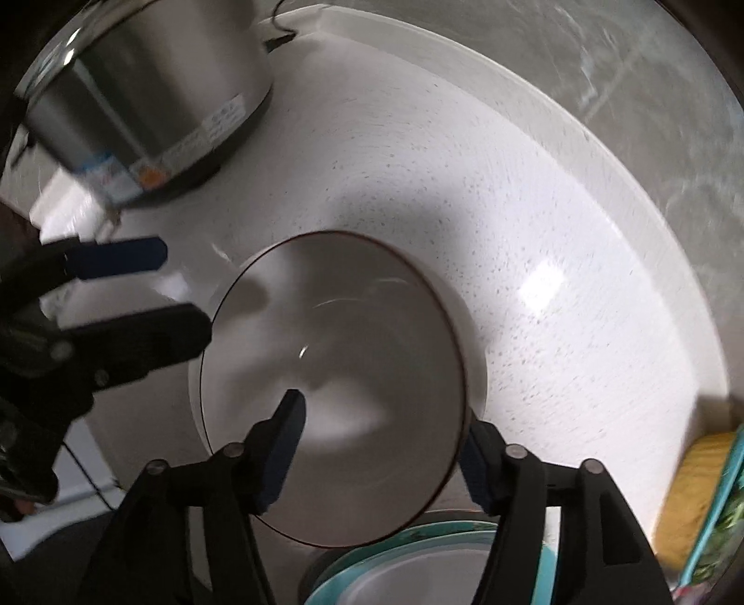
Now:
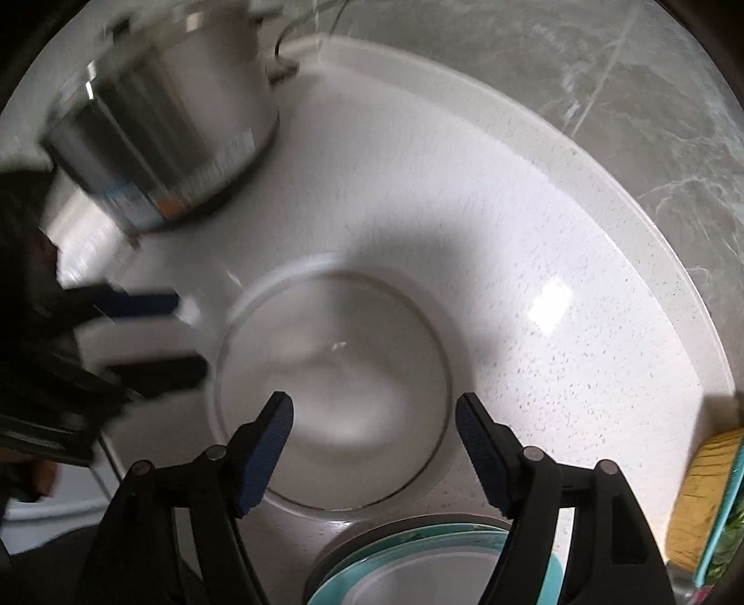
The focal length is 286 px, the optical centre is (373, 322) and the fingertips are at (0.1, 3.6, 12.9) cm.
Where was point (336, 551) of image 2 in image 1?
[335, 548]
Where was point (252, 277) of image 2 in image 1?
[240, 251]
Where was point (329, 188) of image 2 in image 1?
[325, 159]
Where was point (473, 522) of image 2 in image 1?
[473, 519]
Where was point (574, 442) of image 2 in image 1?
[575, 436]
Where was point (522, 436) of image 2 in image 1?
[524, 430]
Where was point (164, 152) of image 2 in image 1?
[148, 120]
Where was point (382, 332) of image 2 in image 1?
[381, 314]
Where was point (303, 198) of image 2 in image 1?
[297, 169]
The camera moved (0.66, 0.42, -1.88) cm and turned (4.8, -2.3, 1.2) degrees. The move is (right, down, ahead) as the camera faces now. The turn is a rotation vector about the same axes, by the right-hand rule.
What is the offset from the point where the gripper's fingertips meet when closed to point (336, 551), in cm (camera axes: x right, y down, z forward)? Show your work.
Same point in image 1: (335, 548)
Lens distortion: significant, but it mostly cancels in the depth
With the camera's turn undone = (335, 548) rotated by (-4.8, 2.3, -1.2) degrees = (350, 589)
Disparity in y = 589 - 551 = 38 px
Pixels from centre = 589 - 322 = 267 px
Depth = (focal length * move down - pixels from centre * move ahead) / disparity = (286 * 0.42 - 267 * (-1.88)) / 38 = (120.12 - (-501.96)) / 38 = 622.08 / 38 = 16.4 cm
Right of the camera ~ -2.8 cm
Down from the camera ~ 17.3 cm
From the fingertips = (right, down, depth) - fingertips = (-2.8, 17.3, 16.4) - (0.1, 3.6, 12.9) = (-2.9, 13.7, 3.5) cm
Between the fingers? no
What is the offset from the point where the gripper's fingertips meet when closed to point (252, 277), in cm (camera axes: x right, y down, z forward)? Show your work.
Same point in image 1: (240, 251)
Lens distortion: too large to triangulate
Depth by eye ~ 24.4 cm
Right of the camera ~ -11.2 cm
Down from the camera ~ -4.2 cm
From the fingertips = (right, down, depth) - fingertips = (-11.2, -4.2, 24.4) - (0.1, 3.6, 12.9) = (-11.3, -7.8, 11.5) cm
Between the fingers? no
